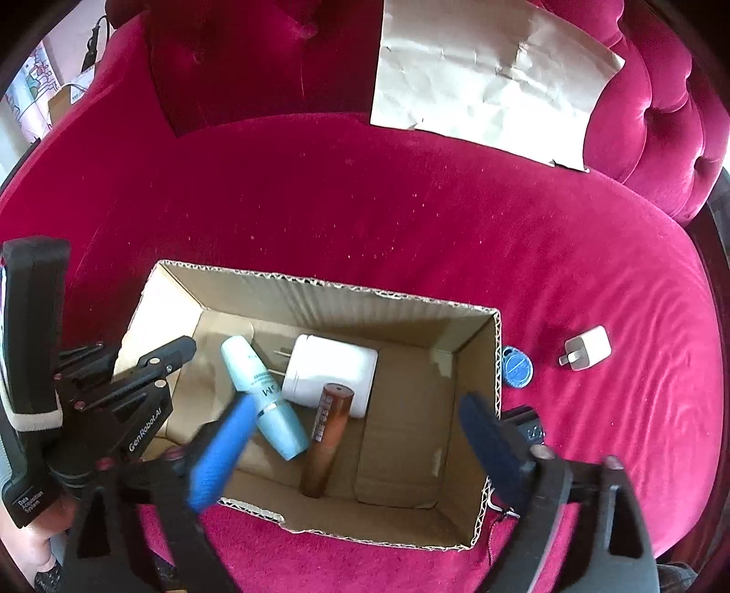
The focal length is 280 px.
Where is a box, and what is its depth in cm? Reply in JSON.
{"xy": [406, 482], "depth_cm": 15.1}
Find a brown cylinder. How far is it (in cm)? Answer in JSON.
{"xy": [333, 413], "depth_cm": 13.3}
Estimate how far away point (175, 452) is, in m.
0.07
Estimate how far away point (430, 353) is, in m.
0.18
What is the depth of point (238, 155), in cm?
27.4
